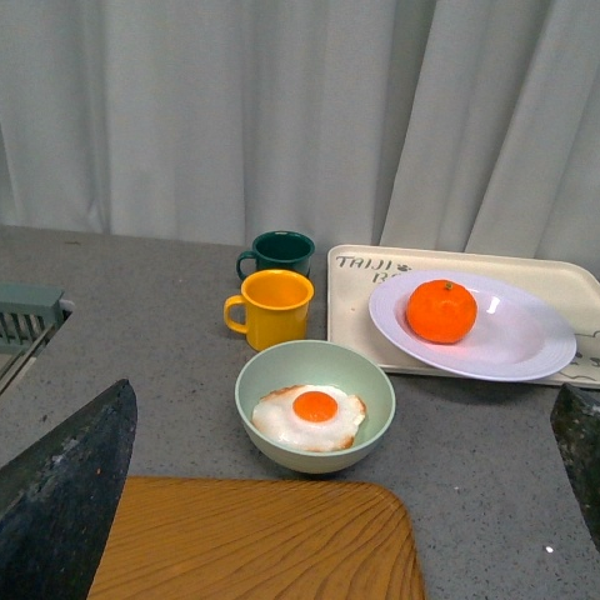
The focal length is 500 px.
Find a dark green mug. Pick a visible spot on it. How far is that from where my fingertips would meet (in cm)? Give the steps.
Where the fingertips would meet: at (344, 398), depth ~ 10.2 cm
Dark green mug: at (279, 255), depth ~ 63.9 cm
Ahead = object depth - fingertip depth = 63.9 - 10.2 = 53.7 cm
Right of the fingertips ~ -2.9 cm
Down from the fingertips ~ -8.4 cm
Distance = sqrt(ahead**2 + right**2 + down**2) = sqrt(53.7**2 + (-2.9)**2 + (-8.4)**2) = 54.4 cm
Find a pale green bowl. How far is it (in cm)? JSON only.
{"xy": [315, 461], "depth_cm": 37.5}
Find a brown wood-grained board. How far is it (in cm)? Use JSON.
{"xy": [256, 545], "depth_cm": 34.8}
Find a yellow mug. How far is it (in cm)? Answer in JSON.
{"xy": [269, 309], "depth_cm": 50.5}
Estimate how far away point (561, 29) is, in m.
0.553
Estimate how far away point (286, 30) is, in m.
0.593
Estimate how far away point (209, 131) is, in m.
0.664
